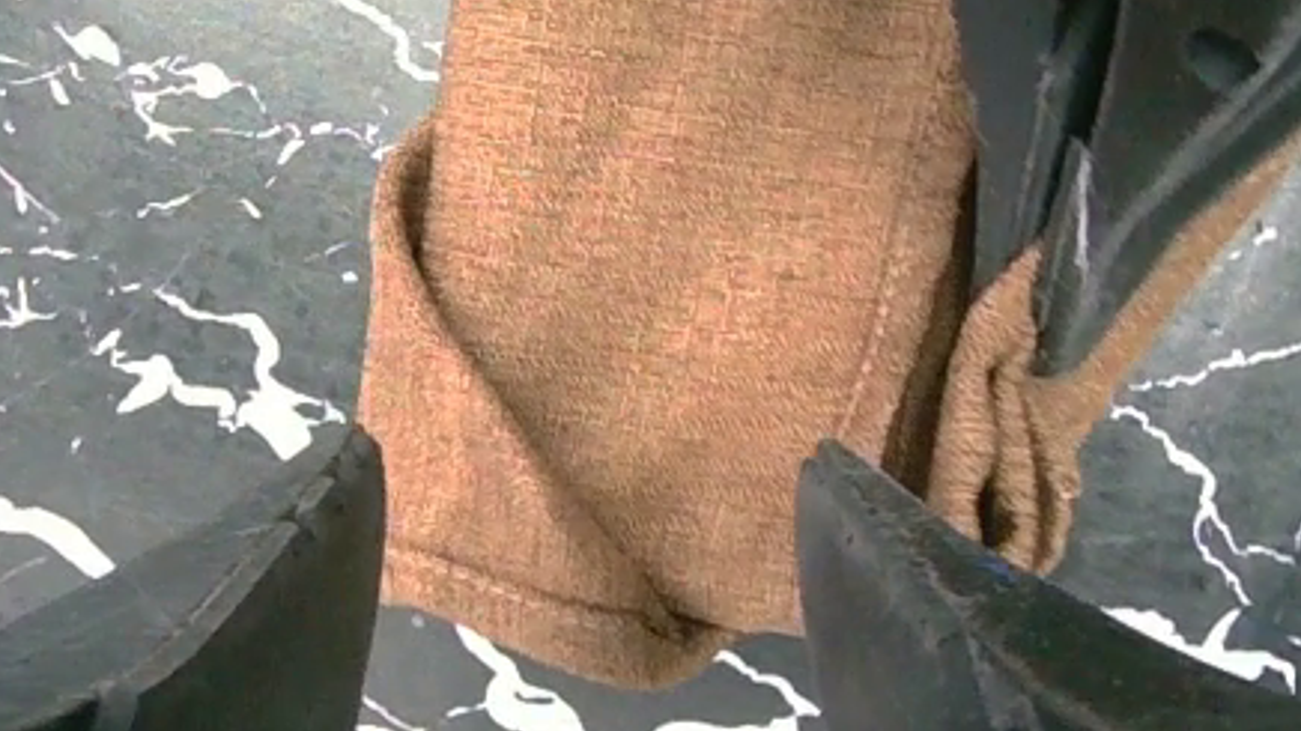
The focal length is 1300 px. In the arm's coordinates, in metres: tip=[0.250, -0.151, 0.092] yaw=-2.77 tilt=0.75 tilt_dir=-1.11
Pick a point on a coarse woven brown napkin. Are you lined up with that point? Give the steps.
Coarse woven brown napkin: at (675, 183)
Spot straight below the gripper: (618, 360)
Gap right in the picture ≈ 0.009 m
Gap up in the picture ≈ 0.029 m
Picture right, in the arm's axes = (cos(yaw), sin(yaw)) = (cos(-2.77), sin(-2.77)) = (-0.932, -0.363)
Picture up, in the arm's axes = (-sin(yaw), cos(yaw)) = (0.363, -0.932)
Move = gap right · picture right + gap up · picture up = 0.009 · (-0.932, -0.363) + 0.029 · (0.363, -0.932) = (0.002, -0.030) m
Target = tip + move = (0.250, -0.151) + (0.002, -0.030) = (0.252, -0.181) m
Length of the move = √(0.002² + (-0.030)²) = 0.030 m
Lined up (within 0.02 m)? 0.030 ≥ 0.02, so no
